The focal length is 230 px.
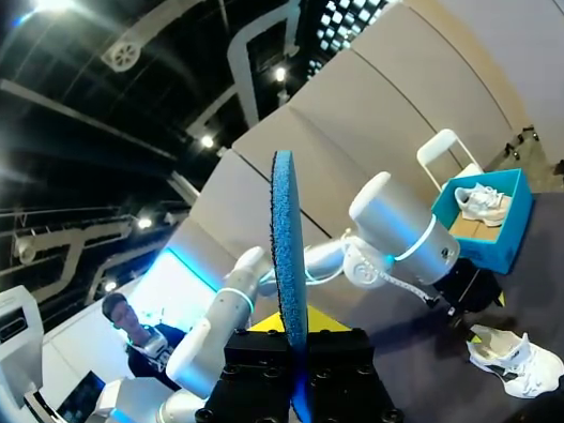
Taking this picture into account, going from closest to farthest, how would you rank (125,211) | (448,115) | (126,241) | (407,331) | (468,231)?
1. (407,331)
2. (468,231)
3. (448,115)
4. (125,211)
5. (126,241)

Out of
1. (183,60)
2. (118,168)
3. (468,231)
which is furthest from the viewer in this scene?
(118,168)

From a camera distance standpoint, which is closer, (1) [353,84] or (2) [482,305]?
(2) [482,305]

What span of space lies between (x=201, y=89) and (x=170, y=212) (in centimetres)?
370.0

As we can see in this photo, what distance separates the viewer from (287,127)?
1.81m

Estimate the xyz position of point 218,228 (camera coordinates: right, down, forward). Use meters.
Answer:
(-0.563, 0.147, 1.951)

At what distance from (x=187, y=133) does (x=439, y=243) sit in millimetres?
6309

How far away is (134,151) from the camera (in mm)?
4462

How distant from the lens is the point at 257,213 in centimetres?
179.1

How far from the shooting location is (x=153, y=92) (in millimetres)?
3634

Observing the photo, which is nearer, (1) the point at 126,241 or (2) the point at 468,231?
(2) the point at 468,231

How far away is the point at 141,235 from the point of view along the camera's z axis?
587.9 cm

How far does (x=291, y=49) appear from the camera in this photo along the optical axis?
4.65 m

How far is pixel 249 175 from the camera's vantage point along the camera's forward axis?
5.541 feet

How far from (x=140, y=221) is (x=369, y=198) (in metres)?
7.12

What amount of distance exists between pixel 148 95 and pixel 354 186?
14.430 ft

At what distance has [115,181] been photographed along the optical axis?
4326 mm

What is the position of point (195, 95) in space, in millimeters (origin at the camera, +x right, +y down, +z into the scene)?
(-2098, -2755, 4591)

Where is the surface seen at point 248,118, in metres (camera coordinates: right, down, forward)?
(-0.910, -2.477, 5.613)

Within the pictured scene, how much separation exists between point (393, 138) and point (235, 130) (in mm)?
4815

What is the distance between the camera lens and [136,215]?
5511mm

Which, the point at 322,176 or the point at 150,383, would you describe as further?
the point at 322,176

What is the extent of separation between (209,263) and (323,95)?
1825 millimetres
